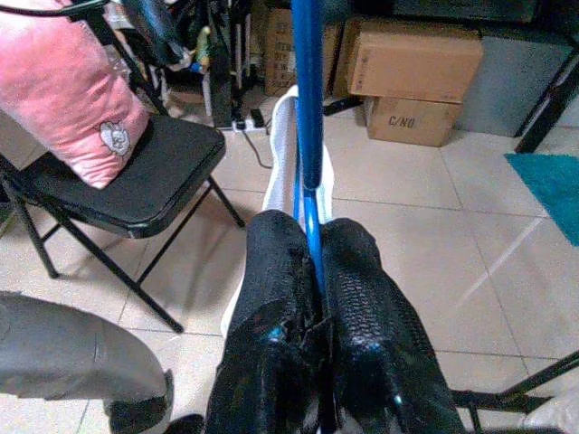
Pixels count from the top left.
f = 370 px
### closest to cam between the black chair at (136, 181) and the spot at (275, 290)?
spot at (275, 290)

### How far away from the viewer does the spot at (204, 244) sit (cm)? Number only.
111.3

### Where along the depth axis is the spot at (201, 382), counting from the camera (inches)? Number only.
33.3

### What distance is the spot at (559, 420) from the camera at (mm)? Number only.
522

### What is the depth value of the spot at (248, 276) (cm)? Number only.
7.4

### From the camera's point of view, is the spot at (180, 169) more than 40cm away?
Yes.

